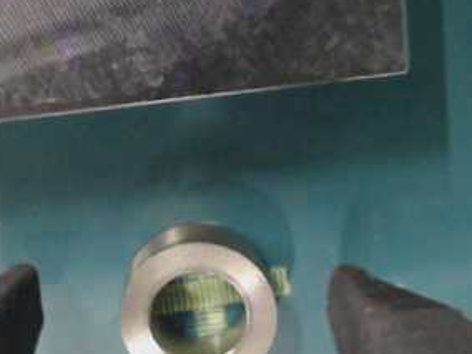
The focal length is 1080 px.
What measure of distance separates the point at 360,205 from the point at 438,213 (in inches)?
0.49

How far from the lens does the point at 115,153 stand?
0.552 ft

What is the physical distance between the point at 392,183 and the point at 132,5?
54 millimetres

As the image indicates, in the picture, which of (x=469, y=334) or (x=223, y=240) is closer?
(x=469, y=334)

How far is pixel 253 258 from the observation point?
170 mm

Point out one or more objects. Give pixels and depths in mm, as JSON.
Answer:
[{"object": "washer", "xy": [201, 309], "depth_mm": 175}]

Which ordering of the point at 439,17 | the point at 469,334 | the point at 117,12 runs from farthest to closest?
the point at 439,17, the point at 117,12, the point at 469,334

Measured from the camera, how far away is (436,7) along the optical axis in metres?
0.164

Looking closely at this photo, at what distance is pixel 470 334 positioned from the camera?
11.8 cm

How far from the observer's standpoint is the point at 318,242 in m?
0.173

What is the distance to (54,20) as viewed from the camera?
139 millimetres

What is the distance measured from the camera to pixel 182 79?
0.465 ft

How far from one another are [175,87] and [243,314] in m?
0.048

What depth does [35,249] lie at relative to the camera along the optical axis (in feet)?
0.563

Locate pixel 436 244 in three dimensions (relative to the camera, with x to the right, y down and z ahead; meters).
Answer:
(0.032, 0.011, 0.173)

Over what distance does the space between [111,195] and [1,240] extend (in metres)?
0.019

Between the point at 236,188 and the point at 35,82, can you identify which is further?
the point at 236,188

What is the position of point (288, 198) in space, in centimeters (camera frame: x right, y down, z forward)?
(0.8, 0.3, 17.1)
